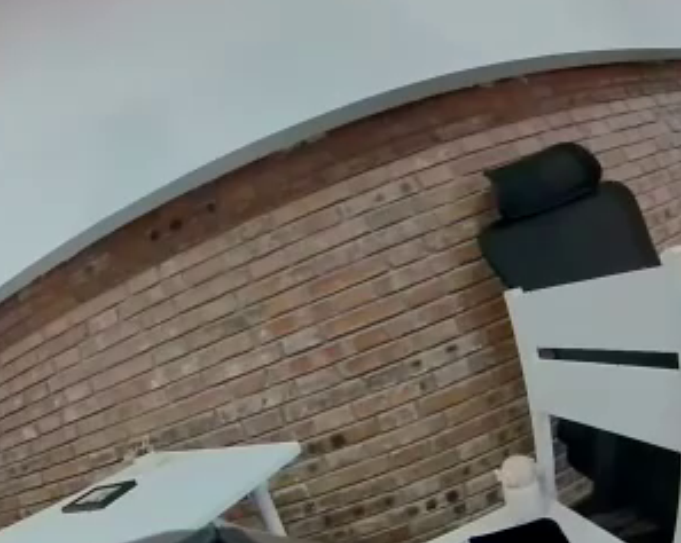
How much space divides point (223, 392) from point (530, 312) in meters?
0.743

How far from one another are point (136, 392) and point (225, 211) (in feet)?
1.944

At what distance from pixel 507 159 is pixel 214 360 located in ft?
3.431

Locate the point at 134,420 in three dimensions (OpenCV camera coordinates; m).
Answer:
(-0.587, 0.421, 0.811)

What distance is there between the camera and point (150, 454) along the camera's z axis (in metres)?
0.638

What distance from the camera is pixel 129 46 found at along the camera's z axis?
88.7 cm

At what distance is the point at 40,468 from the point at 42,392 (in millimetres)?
282

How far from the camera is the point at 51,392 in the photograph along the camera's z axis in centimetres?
78.9

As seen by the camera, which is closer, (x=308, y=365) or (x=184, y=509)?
(x=184, y=509)

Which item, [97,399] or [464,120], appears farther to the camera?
[464,120]

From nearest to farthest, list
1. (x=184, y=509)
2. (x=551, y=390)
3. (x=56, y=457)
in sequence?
(x=184, y=509) → (x=551, y=390) → (x=56, y=457)

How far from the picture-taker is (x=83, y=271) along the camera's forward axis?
0.879m

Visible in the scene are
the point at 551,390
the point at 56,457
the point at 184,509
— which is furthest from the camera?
the point at 56,457

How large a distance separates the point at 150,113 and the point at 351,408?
98.0 cm

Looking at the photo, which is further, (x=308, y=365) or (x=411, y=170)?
(x=411, y=170)

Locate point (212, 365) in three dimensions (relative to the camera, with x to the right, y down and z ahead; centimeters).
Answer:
(-34.3, 25.1, 87.1)

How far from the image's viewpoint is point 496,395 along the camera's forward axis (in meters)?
0.943

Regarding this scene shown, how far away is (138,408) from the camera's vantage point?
821 mm

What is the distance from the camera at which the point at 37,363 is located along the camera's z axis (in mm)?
802

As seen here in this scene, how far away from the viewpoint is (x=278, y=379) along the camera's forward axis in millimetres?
885

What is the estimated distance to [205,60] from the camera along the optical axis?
895 mm

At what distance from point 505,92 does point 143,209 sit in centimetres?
116.6

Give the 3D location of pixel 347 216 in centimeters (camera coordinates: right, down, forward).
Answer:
(2.0, -15.0, 98.8)
